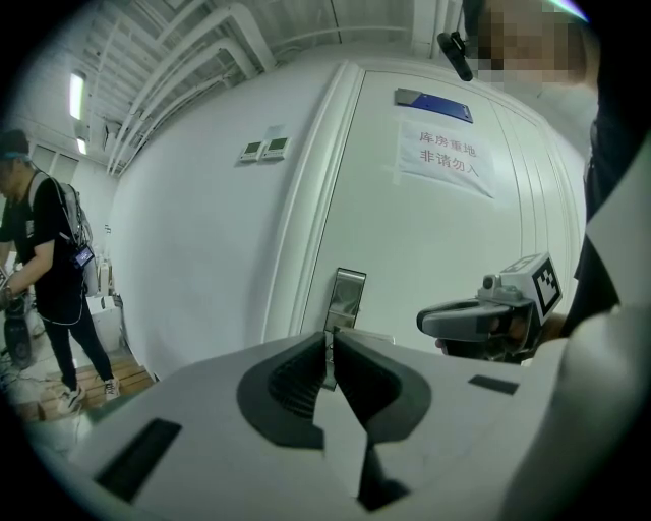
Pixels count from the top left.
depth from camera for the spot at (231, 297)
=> 42.9 centimeters from the camera.
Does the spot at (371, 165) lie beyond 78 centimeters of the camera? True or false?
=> False.
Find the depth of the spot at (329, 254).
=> Close to 38.1 centimeters.
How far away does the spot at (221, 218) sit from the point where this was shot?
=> I'd estimate 47.2 centimeters.
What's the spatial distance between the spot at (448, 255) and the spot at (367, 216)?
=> Around 22.2 centimeters, point to point.
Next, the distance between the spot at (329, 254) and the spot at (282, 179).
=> Best guess: 27.4 centimeters.
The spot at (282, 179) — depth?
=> Approximately 42.4 centimeters.
